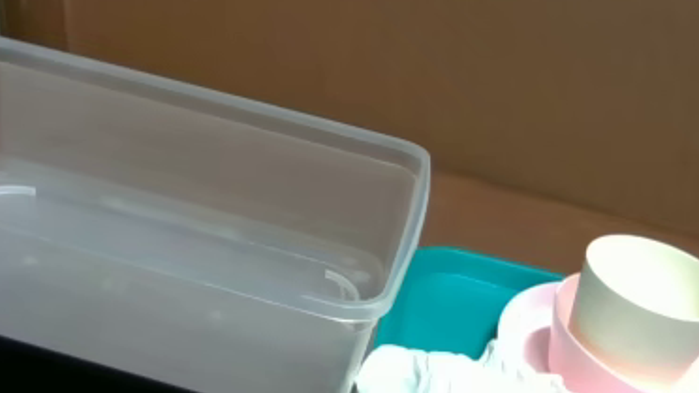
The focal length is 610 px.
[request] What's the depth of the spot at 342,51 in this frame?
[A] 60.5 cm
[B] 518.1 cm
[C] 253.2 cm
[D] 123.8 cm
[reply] [A] 60.5 cm
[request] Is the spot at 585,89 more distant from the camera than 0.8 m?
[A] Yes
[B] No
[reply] [B] No
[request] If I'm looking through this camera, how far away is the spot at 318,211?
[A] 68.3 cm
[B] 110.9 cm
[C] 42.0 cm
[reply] [C] 42.0 cm
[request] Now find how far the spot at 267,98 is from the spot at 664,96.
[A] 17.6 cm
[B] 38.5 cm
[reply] [B] 38.5 cm
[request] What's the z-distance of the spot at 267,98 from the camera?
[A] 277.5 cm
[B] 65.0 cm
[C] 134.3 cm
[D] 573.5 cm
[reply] [B] 65.0 cm
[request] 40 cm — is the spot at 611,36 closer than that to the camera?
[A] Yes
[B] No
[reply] [B] No
